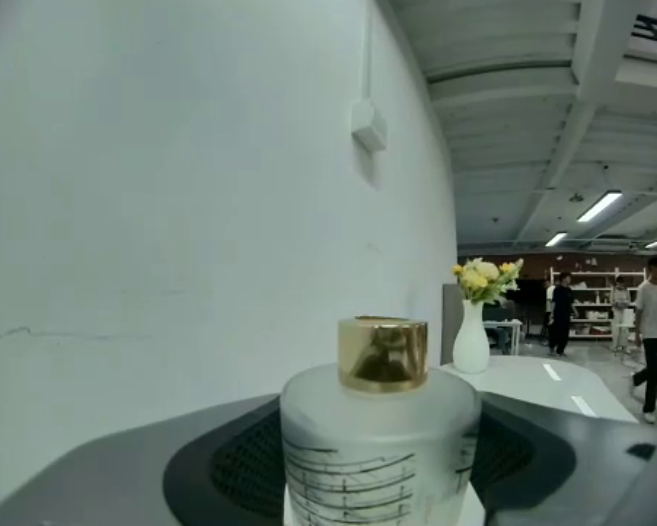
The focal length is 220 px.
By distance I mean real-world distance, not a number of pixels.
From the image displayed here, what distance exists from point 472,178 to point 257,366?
3295 millimetres

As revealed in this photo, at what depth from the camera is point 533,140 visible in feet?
5.039

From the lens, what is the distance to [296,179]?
0.306 meters

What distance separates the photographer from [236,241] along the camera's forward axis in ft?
0.763

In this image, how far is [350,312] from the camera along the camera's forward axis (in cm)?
39.5

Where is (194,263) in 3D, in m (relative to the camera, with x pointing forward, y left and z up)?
(0.196, 0.124, 0.002)

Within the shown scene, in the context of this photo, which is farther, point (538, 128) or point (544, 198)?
point (544, 198)

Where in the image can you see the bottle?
[378,490]

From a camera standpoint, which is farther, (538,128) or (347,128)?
(538,128)

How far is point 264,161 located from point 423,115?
1225mm

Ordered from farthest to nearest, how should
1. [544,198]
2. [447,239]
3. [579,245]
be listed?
[579,245] → [544,198] → [447,239]

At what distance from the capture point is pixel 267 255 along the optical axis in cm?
26.3

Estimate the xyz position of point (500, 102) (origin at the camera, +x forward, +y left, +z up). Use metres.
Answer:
(1.301, -1.342, 1.419)

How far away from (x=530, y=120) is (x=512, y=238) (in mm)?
3826

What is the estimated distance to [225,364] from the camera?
0.205 metres

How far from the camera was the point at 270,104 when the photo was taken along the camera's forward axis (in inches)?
10.57

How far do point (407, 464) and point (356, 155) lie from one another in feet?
1.600

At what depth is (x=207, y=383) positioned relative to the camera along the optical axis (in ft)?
0.615
